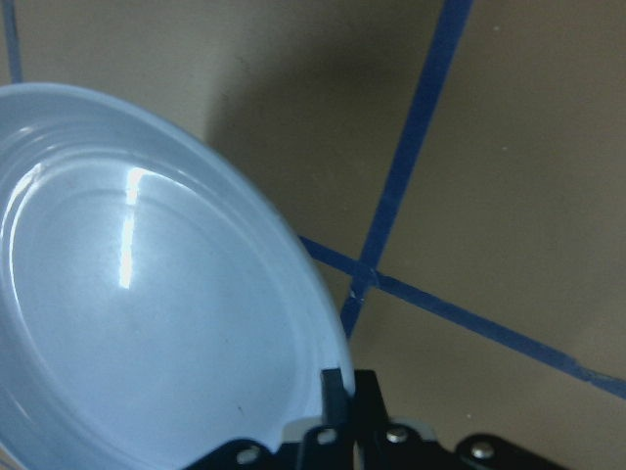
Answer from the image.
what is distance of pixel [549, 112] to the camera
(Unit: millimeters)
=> 170 mm
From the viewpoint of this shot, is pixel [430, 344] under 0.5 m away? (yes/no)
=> yes
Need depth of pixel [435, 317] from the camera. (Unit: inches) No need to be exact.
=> 9 in
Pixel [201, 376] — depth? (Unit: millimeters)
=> 197 mm
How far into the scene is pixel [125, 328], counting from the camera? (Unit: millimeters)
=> 200 mm
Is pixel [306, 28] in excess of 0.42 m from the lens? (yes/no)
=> no
